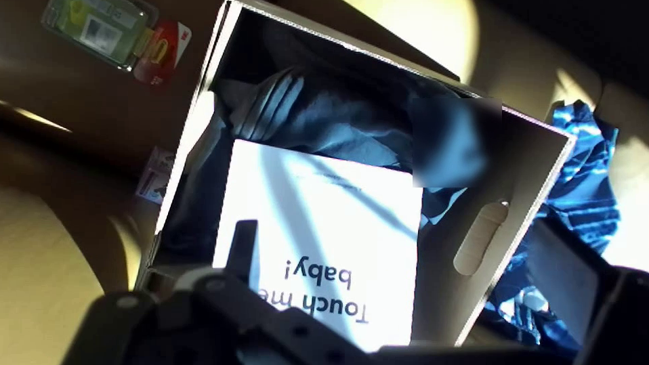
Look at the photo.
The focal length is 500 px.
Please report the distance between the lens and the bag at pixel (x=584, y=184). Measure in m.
~0.898 m.
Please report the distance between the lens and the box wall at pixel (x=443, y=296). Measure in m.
~0.659 m.
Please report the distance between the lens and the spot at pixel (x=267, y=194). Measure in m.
~0.561 m.
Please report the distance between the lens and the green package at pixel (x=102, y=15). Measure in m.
~0.674 m.
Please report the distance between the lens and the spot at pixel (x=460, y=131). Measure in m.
~0.541 m.
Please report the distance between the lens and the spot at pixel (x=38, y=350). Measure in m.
~0.465 m.
